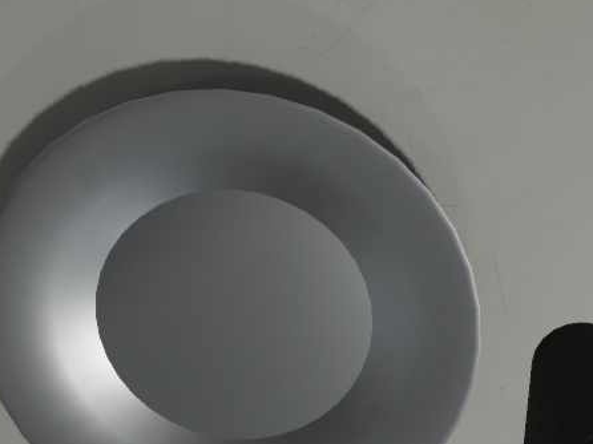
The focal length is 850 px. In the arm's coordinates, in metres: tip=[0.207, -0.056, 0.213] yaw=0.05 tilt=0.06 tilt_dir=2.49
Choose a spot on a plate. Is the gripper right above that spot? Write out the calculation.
Plate: at (228, 311)
Where the gripper would land: (351, 53)
Gap right in the picture ~ -0.053 m
Gap up in the picture ~ -0.117 m
Picture right, in the arm's axes = (cos(yaw), sin(yaw)) = (cos(0.05), sin(0.05)) = (0.999, 0.050)
Picture up, in the arm's axes = (-sin(yaw), cos(yaw)) = (-0.050, 0.999)
Move = gap right * picture right + gap up * picture up = -0.053 * (0.999, 0.050) + (-0.117) * (-0.050, 0.999) = (-0.047, -0.120) m
Target = tip + move = (0.207, -0.056) + (-0.047, -0.120) = (0.160, -0.176) m
Length of the move = sqrt((-0.047)**2 + (-0.120)**2) = 0.129 m
Lined up (within 0.02 m)? 0.129 >= 0.02, so no
